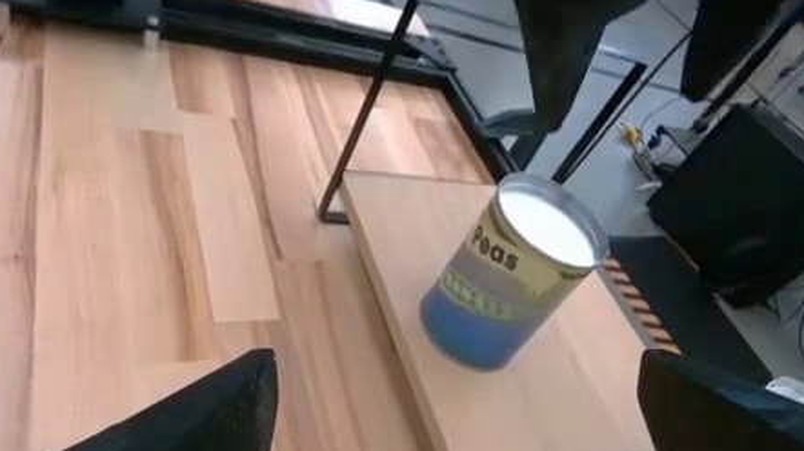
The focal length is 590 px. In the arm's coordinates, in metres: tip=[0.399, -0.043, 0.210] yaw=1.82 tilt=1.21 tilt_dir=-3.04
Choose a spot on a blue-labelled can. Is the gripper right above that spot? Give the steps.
Blue-labelled can: at (532, 250)
Where the gripper would land: below the image
Offset right in the image ≈ 0.082 m
Offset up in the image ≈ 0.151 m
Image right, in the arm's axes = (cos(yaw), sin(yaw)) = (cos(1.82), sin(1.82)) = (-0.247, 0.969)
Image up, in the arm's axes = (-sin(yaw), cos(yaw)) = (-0.969, -0.247)
Move = offset right · image right + offset up · image up = 0.082 · (-0.247, 0.969) + 0.151 · (-0.969, -0.247) = (-0.167, 0.042) m
Goal = tip + move = (0.399, -0.043) + (-0.167, 0.042) = (0.232, -0.001) m
Distance to move = √((-0.167)² + 0.042²) = 0.172 m
Lined up (within 0.02 m)? 0.172 ≥ 0.02, so no
